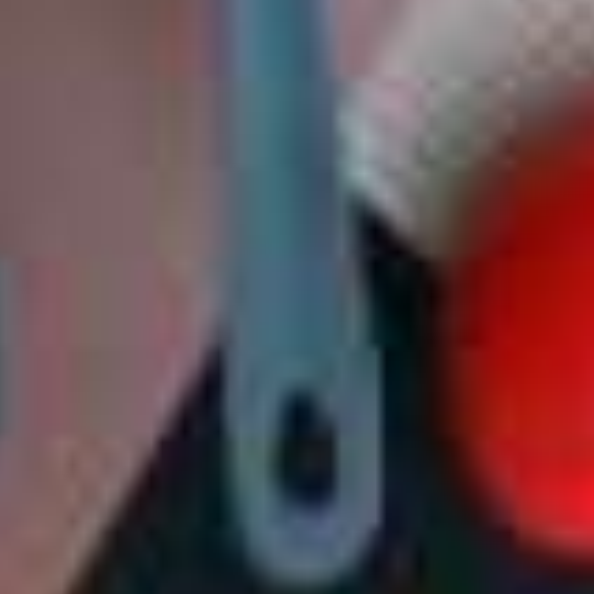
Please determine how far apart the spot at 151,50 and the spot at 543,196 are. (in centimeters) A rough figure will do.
7cm
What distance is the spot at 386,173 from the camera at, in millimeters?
227mm
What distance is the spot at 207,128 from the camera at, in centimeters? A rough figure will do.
20cm
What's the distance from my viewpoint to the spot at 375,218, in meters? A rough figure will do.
0.23m
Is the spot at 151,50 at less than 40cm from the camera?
Yes
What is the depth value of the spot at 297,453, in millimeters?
249mm
